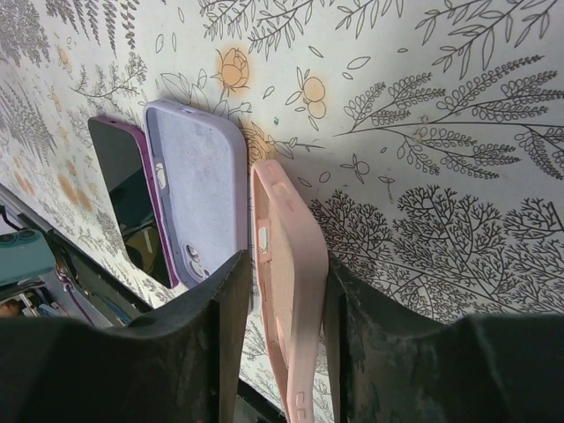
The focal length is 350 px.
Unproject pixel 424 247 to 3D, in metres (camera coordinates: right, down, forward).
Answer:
(0.056, 0.013, 0.138)

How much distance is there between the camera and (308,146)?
152 mm

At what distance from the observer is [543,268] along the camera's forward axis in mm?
113

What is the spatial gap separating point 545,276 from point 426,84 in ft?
0.246

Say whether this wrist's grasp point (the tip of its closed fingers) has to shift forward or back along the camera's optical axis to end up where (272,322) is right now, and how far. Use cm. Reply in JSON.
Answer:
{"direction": "forward", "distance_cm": 6.4}

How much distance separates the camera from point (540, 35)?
88mm

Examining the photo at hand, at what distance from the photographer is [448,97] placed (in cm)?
10.8

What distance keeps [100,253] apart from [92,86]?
252 millimetres

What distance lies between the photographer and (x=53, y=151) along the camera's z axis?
374 millimetres

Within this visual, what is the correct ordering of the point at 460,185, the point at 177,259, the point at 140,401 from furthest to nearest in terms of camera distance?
the point at 177,259, the point at 460,185, the point at 140,401

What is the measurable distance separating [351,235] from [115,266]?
1.190 feet

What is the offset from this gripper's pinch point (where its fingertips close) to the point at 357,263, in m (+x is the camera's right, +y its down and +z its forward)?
(0.036, 0.003, 0.016)

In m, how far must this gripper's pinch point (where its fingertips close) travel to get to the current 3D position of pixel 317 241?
0.039

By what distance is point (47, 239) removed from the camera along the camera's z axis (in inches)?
23.08

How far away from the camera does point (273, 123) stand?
0.159 metres

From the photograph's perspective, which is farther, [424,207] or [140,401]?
[424,207]

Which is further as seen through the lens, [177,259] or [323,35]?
[177,259]

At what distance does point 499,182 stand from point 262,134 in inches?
4.01

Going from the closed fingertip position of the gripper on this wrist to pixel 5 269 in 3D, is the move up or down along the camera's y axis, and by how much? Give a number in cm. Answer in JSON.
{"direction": "down", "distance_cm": 3.2}

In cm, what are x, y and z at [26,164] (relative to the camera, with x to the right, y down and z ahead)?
(-35.6, -7.0, 47.0)

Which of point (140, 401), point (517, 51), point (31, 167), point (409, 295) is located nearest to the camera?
point (140, 401)

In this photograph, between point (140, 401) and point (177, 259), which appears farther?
point (177, 259)

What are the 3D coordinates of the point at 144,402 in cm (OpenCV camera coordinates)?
(-2.1, 2.8, 5.2)

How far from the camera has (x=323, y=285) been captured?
116 millimetres

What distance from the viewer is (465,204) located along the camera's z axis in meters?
0.120

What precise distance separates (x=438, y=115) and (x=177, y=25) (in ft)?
0.434

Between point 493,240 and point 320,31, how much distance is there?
0.097 m
